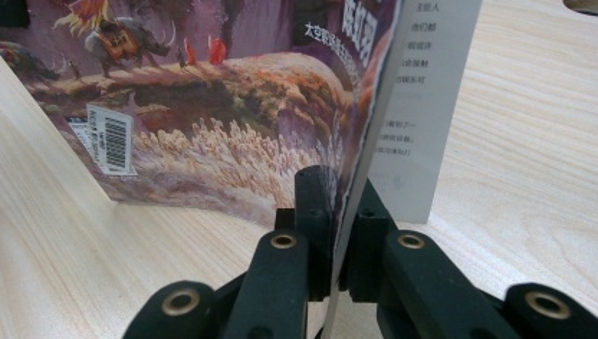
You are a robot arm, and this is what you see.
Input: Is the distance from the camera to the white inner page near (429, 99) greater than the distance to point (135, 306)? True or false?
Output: false
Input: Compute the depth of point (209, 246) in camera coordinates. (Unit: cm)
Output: Its depth is about 17.0 centimeters.
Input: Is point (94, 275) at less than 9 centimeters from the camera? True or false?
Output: false
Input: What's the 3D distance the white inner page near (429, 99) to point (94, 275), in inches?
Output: Estimated: 7.3 inches.
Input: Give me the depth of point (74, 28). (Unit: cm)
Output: Point (74, 28) sits about 9.4 centimeters away.
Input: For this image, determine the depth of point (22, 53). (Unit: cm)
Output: Depth: 10.6 centimeters.
